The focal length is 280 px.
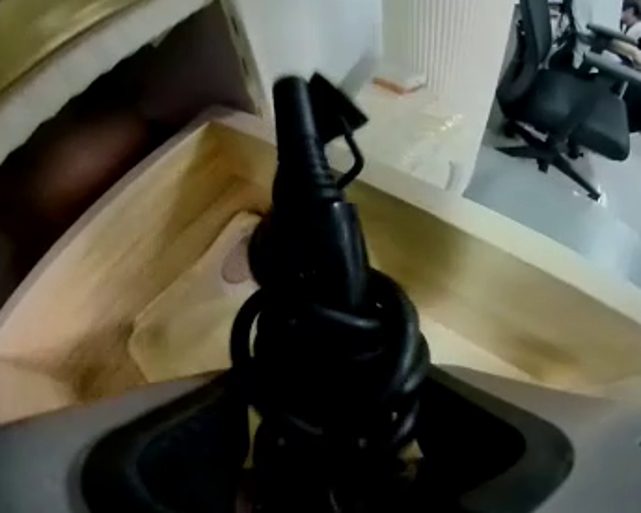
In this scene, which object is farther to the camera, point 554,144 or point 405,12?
point 554,144

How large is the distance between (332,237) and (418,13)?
0.623 metres

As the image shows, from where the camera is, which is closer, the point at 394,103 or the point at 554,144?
the point at 394,103

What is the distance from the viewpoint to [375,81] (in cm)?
53.8

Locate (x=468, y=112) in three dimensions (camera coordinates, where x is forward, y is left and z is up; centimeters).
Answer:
(56.6, -35.1, 33.6)

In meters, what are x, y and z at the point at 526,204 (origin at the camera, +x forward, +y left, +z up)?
(0.863, -0.742, 0.177)

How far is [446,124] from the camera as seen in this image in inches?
19.03

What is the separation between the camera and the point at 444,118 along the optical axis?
48.9 cm

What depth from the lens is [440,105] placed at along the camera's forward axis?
50.9cm

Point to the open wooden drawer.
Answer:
(554, 299)

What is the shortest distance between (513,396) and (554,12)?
6.264 feet

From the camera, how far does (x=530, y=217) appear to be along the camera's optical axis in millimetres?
838

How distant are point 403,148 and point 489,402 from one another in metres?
0.454

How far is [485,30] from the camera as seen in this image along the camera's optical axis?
414 millimetres

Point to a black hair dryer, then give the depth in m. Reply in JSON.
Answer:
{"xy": [327, 318], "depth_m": 0.088}

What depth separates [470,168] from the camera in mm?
750

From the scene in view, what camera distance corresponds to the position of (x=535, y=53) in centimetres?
72.8

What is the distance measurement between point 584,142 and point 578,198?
22.5 centimetres
